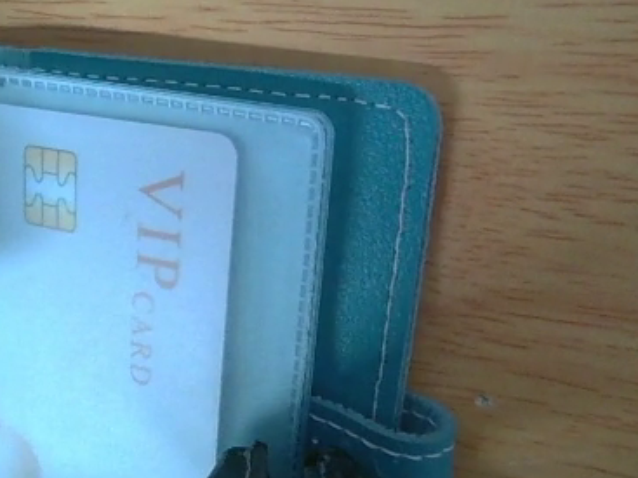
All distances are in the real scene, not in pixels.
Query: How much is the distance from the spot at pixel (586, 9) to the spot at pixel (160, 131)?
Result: 2.1 inches
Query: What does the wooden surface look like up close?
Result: It has darker brown grain streaks running across a lighter tan background.
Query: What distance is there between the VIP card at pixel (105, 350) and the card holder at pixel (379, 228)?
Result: 1.7 inches
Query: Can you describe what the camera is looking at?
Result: A teal card holder lies open on a wooden surface. A pale card marked VIP CARD sits in a clear plastic sleeve inside it. Dark gripper tips show at the bottom edge.
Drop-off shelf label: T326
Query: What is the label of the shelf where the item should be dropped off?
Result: Shelf T326
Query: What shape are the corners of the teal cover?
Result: The visible corner of the cover is rounded.
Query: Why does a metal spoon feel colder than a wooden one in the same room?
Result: Metal conducts heat away from your hand faster than wood does.
